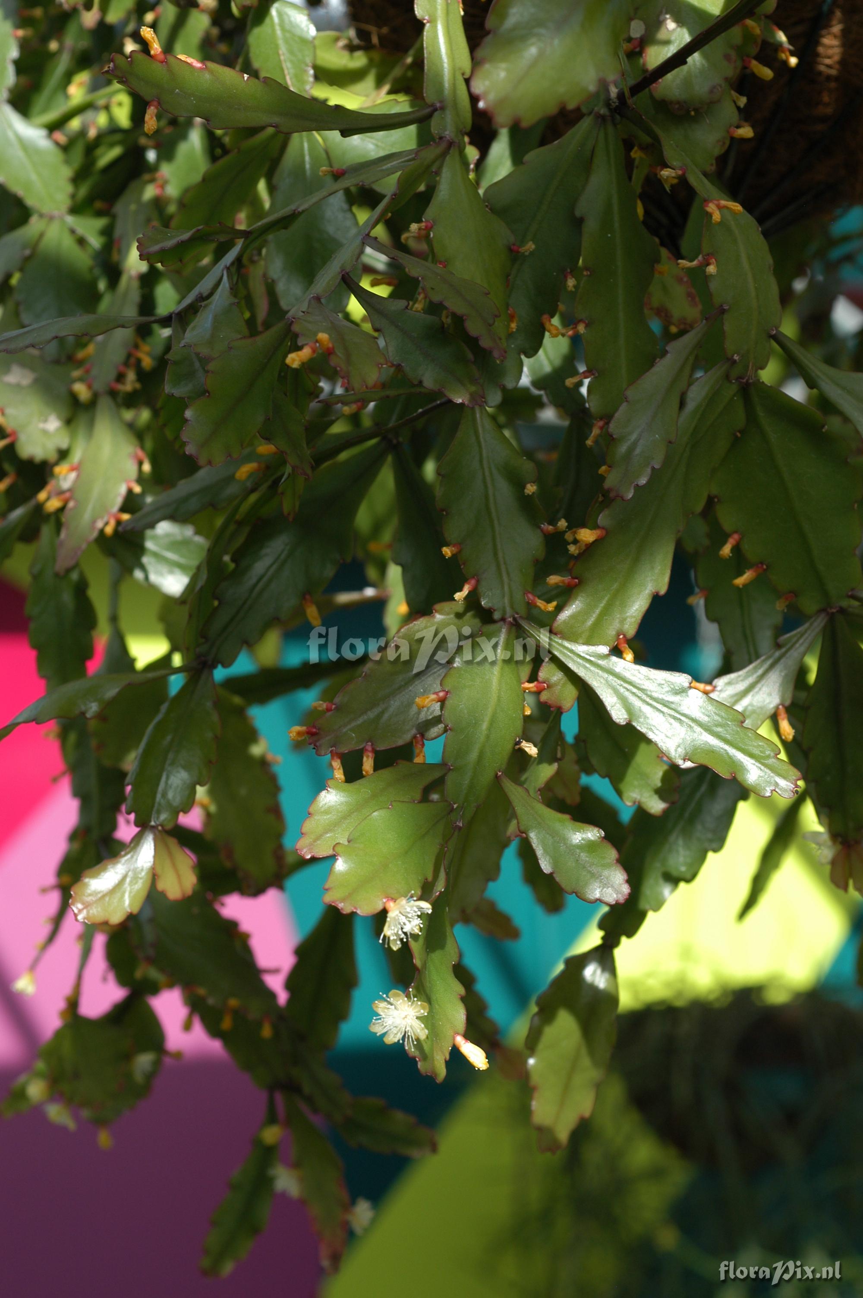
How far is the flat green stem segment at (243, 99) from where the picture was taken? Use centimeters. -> About 49.4 centimeters
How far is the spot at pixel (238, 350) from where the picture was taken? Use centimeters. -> About 44.7 centimeters
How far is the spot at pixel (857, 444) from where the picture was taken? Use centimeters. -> About 48.7 centimeters
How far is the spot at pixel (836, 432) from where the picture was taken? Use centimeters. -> About 48.3 centimeters
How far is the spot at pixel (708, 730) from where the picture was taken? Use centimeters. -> About 45.8 centimeters
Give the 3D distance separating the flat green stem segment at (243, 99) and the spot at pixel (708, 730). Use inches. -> About 10.1 inches
